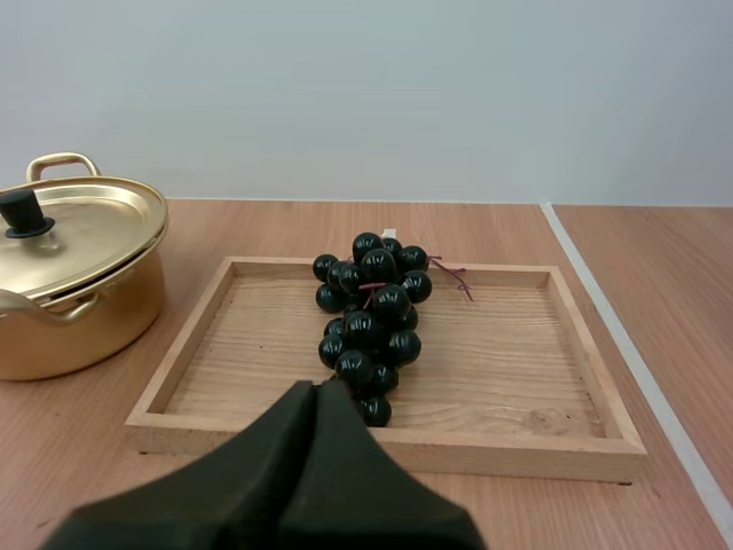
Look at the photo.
Compute the norm of the vector from the spot at pixel (81, 354) to the grapes seen at (372, 320). Answer in cm. -> 19.0 centimetres
Is the grapes seen at (372, 320) less than 10 centimetres out from the lens? Answer yes or no. -> No
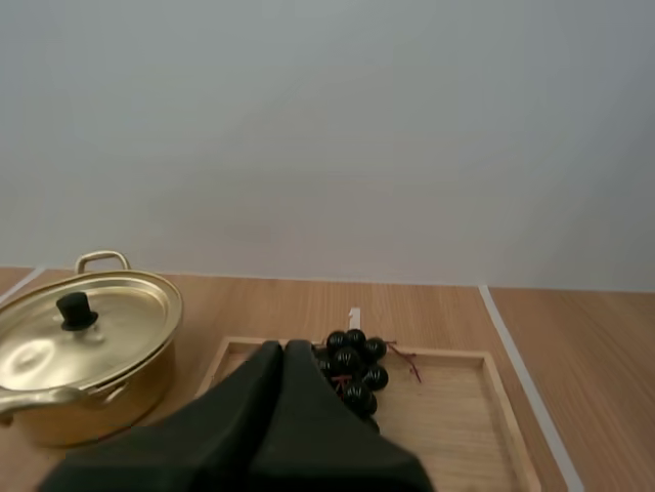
Compute the norm of the vector from the pot seen at (83, 350) to the grapes seen at (350, 361). Answer in cm. -> 21.0 centimetres
Is the pot seen at (83, 350) less than 13 centimetres out from the lens? Answer yes or no. -> No
